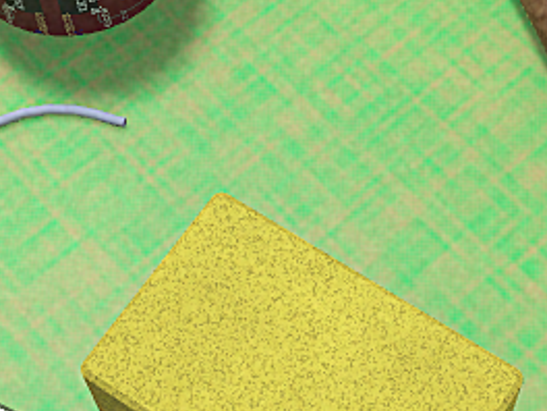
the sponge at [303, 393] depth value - 419 millimetres.
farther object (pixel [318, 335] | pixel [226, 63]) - Pixel [226, 63].
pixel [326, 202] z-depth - 493 millimetres.
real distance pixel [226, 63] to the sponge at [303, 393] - 148 millimetres.
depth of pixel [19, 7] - 508 millimetres.
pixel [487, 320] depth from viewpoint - 470 millimetres.
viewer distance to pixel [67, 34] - 519 millimetres.
